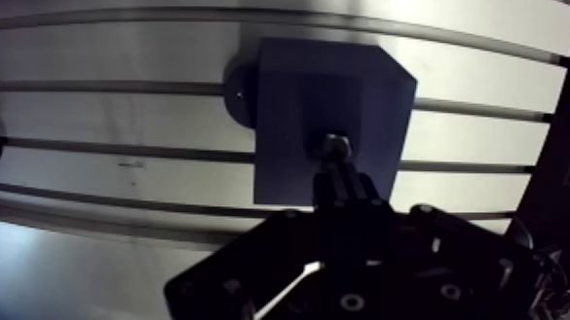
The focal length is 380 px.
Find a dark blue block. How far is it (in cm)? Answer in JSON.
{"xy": [336, 88], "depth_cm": 16.7}
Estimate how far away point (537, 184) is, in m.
1.465
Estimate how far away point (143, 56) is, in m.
0.229
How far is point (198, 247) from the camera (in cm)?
29.2
